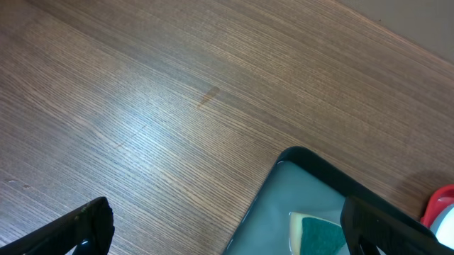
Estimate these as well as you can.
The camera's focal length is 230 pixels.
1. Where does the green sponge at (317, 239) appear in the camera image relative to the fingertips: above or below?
below
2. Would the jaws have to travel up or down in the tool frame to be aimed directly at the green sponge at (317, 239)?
down
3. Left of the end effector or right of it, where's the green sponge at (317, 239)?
right
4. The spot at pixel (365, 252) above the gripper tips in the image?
no
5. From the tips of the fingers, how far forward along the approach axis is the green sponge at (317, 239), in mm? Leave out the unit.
83
